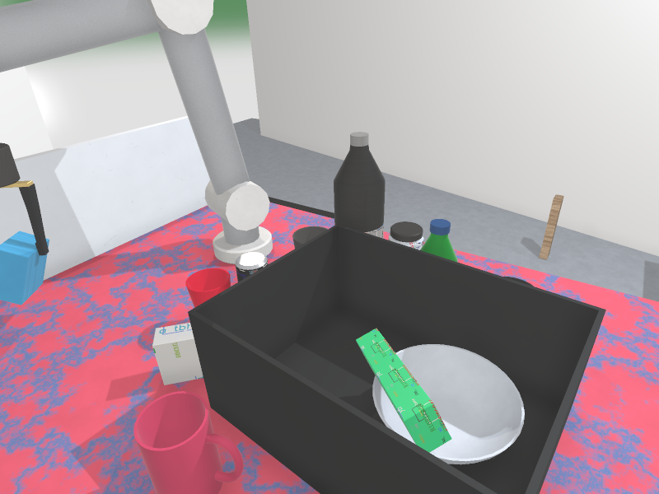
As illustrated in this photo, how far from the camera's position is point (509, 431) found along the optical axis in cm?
51.7

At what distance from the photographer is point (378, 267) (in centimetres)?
69.9

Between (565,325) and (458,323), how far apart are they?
0.148 meters

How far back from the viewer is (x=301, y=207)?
2.739 m

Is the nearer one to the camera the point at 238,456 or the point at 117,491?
the point at 238,456

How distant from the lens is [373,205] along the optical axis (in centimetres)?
71.0

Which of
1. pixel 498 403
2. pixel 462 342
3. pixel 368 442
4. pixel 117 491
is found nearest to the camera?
pixel 368 442

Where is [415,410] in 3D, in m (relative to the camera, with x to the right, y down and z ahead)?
(0.083, 0.157, 0.411)

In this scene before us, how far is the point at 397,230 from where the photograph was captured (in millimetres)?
792

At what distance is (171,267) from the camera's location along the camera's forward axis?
0.945 metres

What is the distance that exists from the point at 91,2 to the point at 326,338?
2.077 feet

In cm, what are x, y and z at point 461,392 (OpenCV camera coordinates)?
(18.6, 20.5, 60.2)

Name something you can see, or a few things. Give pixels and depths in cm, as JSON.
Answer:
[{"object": "box", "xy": [404, 393], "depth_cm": 44.1}, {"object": "block", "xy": [21, 267], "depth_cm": 70.2}, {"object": "mug", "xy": [189, 457], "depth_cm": 44.1}, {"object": "bowl", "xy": [460, 402], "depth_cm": 59.3}]

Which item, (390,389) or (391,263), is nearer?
(390,389)

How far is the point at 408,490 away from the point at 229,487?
0.235m

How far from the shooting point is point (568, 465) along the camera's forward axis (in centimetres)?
51.5

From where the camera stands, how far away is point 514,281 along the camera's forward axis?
0.559 m

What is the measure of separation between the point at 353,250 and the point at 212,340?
0.964 feet
